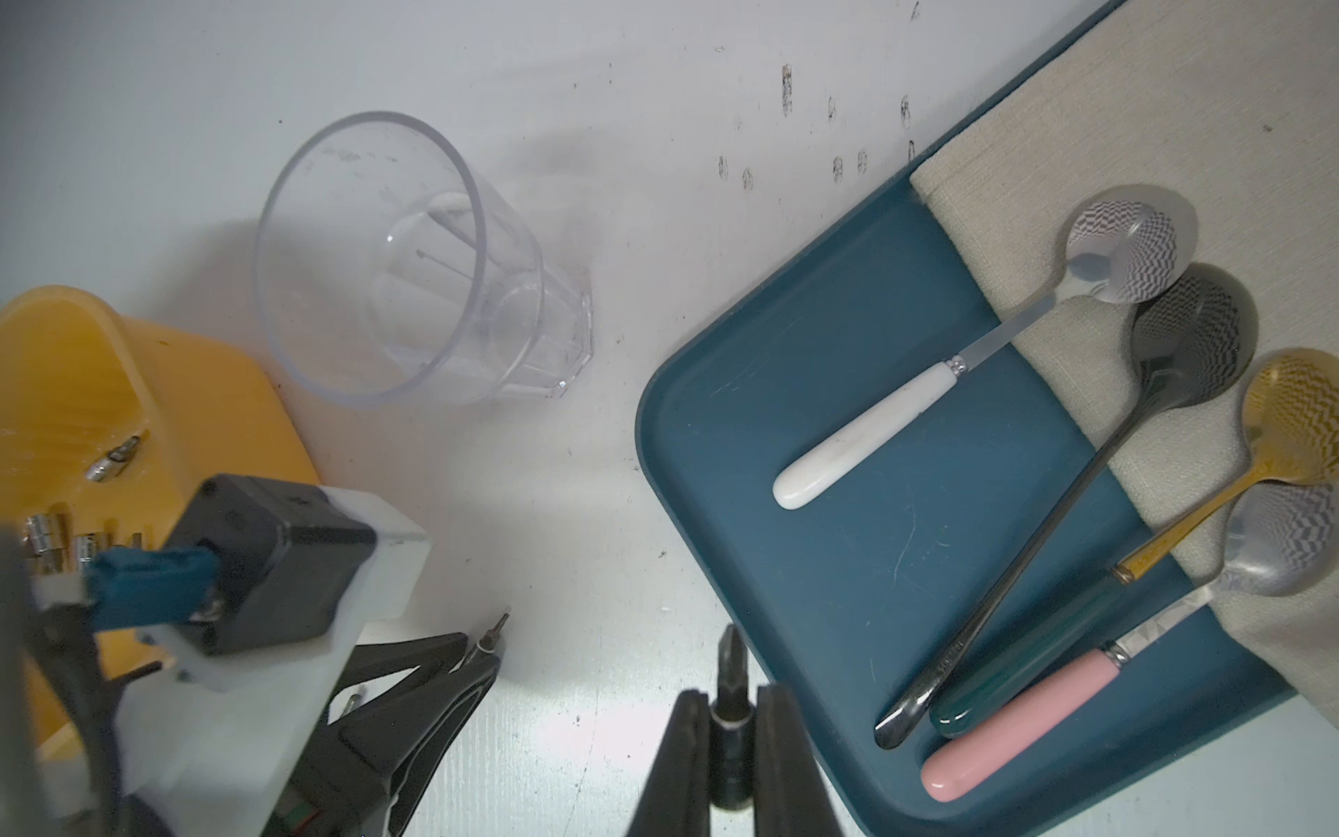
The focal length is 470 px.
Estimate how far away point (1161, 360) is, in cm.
16.8
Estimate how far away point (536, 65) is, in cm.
23.6
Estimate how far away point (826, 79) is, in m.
0.209
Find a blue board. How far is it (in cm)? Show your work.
Position in the image: (848, 582)
Endpoints: (769, 675), (1086, 440)
Size in the image = √((1086 − 769)² + (675 − 440)²) = 395 px
Real size ≈ 15.4 cm
Depth = focal length × real size / size in the image = 470 × 15.4 / 395 = 18.3 cm
